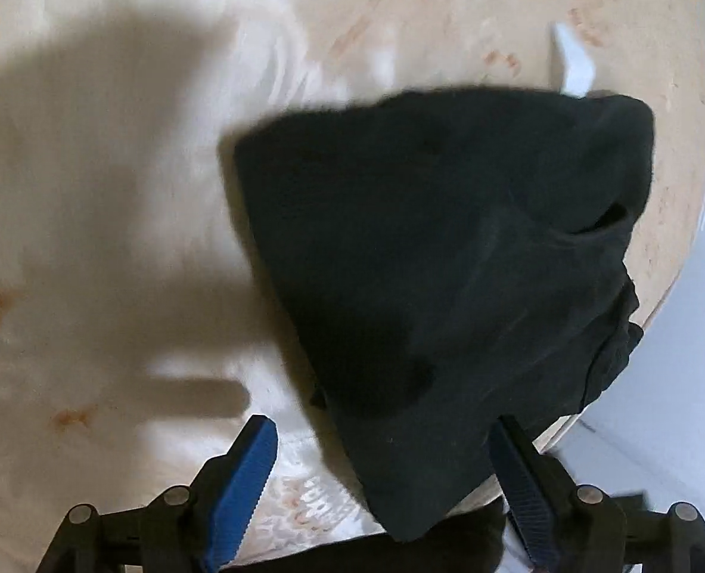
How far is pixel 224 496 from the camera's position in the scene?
0.259 feet

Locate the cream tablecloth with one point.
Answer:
(97, 185)

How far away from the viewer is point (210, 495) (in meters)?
0.077

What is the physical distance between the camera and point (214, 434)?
0.528ft

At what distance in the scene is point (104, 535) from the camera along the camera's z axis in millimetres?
65

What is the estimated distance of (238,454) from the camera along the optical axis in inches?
3.71

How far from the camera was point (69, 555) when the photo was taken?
2.25 inches

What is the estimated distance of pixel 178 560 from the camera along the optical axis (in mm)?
57

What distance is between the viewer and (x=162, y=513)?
0.227 ft
